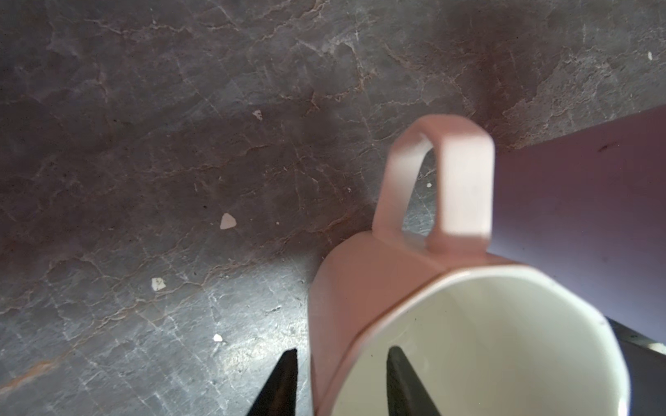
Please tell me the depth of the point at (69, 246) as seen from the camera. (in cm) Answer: 14.8 cm
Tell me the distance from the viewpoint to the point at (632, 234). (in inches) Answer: 3.1 in
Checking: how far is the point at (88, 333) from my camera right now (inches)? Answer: 6.0 in
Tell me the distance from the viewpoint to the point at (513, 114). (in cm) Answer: 18.6 cm
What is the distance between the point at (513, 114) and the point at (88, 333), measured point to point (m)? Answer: 0.285 m
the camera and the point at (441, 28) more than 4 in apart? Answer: Yes
